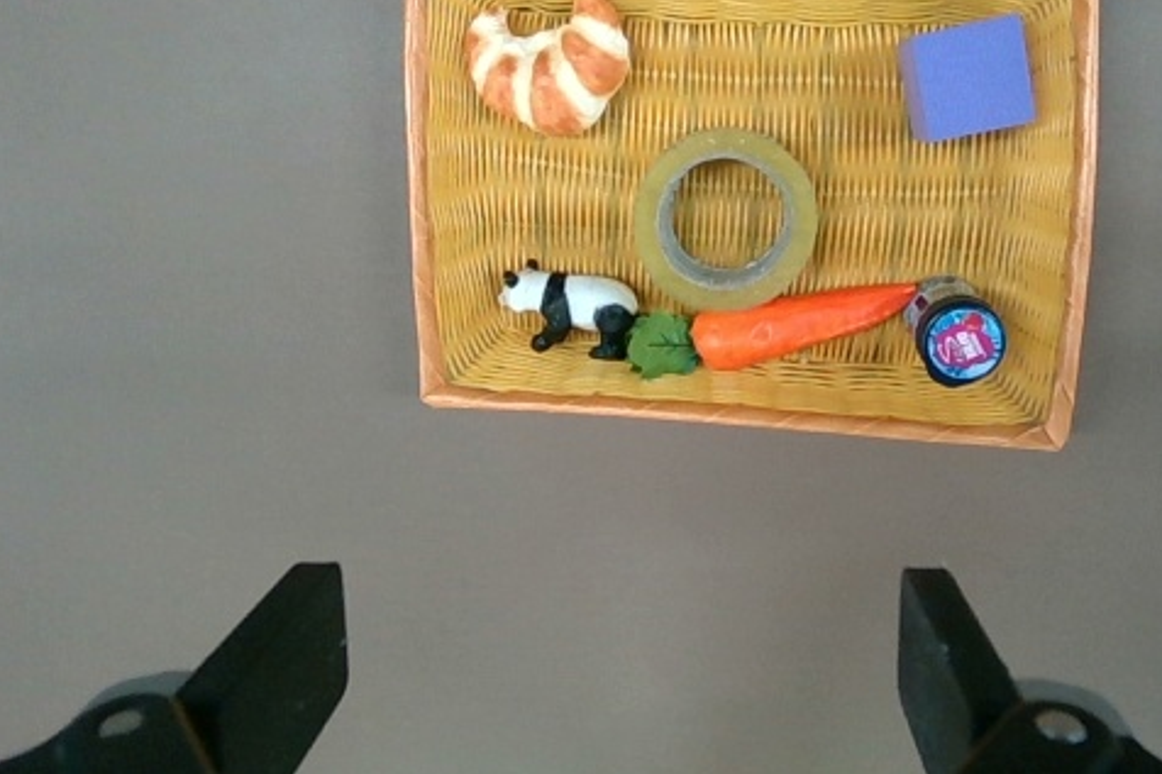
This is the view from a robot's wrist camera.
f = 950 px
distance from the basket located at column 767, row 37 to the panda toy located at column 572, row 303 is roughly 21 cm
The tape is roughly 11 cm across.
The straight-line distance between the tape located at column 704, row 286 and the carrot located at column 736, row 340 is 4 cm.
